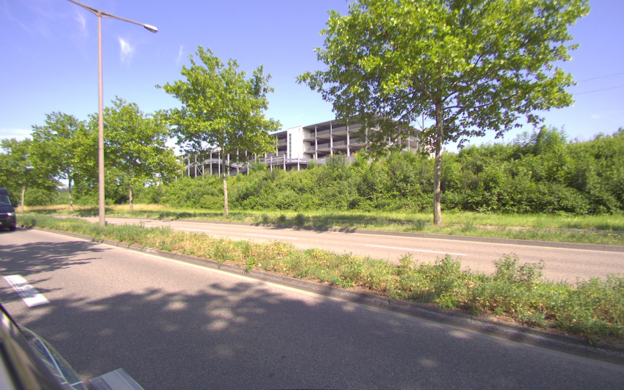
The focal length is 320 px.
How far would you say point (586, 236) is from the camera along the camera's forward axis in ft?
30.8

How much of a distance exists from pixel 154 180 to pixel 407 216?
25466mm

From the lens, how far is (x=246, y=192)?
1611 inches

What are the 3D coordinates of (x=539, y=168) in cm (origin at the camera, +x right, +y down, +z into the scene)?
(1615, -169, 2250)

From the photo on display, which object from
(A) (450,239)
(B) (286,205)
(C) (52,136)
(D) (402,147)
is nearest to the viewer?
(A) (450,239)

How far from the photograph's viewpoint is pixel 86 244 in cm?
1194

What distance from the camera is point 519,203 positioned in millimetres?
20588

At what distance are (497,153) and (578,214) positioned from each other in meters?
10.7

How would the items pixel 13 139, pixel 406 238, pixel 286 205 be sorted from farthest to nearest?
pixel 13 139 → pixel 286 205 → pixel 406 238

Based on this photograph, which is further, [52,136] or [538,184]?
[52,136]

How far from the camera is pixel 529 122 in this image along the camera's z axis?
13.3 meters

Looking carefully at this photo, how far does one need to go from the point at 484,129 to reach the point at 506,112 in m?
1.09

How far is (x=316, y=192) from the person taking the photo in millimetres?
35422

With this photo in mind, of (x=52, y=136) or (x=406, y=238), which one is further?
(x=52, y=136)

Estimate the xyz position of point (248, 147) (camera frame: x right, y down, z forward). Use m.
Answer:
(-4.19, -3.21, 23.08)

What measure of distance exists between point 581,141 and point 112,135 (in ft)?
128

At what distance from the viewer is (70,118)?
4185cm

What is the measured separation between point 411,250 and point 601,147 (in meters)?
21.8

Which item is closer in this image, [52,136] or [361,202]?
[361,202]

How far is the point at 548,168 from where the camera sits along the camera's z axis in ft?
70.9

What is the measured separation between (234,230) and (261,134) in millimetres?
8674

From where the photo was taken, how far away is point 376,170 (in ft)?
101

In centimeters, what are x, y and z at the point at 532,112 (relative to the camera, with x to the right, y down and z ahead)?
(914, -319, 1316)
